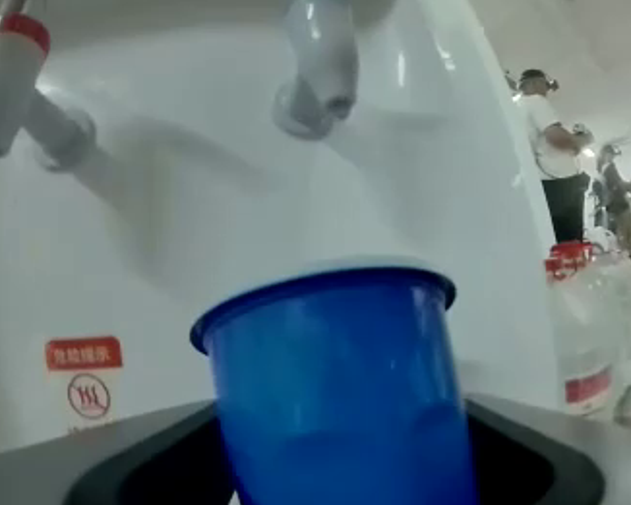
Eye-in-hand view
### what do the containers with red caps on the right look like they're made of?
clear plastic

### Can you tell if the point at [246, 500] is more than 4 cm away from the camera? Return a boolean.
true

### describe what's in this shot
A blue cup is held in front of a glossy white panel with spouts and a warning label, with clear containers and people in the background on the right.

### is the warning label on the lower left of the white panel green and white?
no, it's red and white

